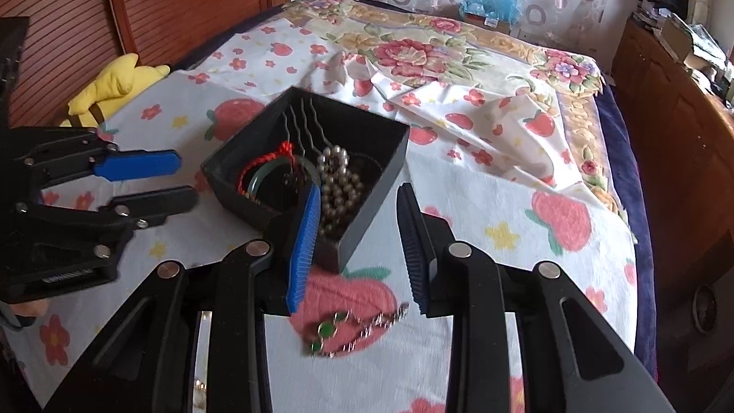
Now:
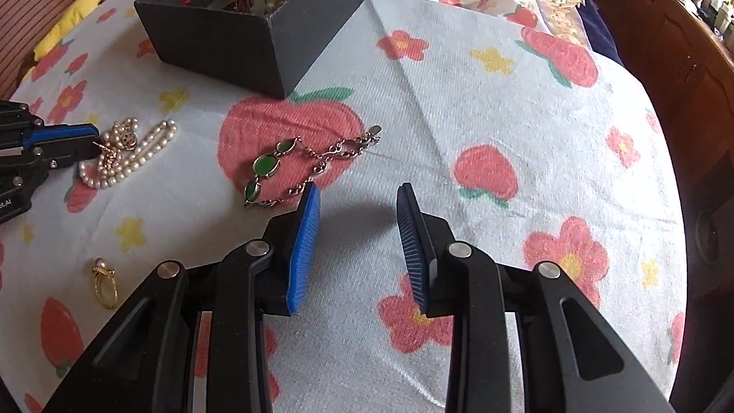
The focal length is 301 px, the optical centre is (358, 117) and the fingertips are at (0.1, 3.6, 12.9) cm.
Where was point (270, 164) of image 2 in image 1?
[330, 330]
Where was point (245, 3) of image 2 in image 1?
[301, 170]
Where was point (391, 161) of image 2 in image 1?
[414, 330]
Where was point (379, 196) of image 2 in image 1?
[403, 354]
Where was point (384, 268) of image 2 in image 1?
[402, 397]
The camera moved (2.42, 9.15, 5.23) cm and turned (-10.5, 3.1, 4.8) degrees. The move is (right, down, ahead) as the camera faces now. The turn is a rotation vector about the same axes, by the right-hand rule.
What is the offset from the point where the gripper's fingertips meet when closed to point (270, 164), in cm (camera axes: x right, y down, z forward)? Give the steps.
Match in image 1: (330, 330)
Lens distortion: too large to triangulate
Estimated depth: about 14.0 cm
Right of the camera: about -4.3 cm
Down from the camera: about 2.3 cm
Offset = (right, down, depth) - fingertips = (-4.3, 2.3, 14.0) - (0.1, 3.6, 12.9) = (-4.4, -1.3, 1.1) cm
Between the fingers? maybe
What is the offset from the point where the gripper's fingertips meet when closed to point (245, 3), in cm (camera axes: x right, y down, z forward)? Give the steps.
Match in image 1: (301, 170)
Lens distortion: too large to triangulate
Estimated depth: about 20.4 cm
Right of the camera: about -8.5 cm
Down from the camera: about -8.6 cm
Offset = (right, down, depth) - fingertips = (-8.5, -8.6, 20.4) - (0.1, 3.6, 12.9) = (-8.6, -12.2, 7.5) cm
Between the fingers? no
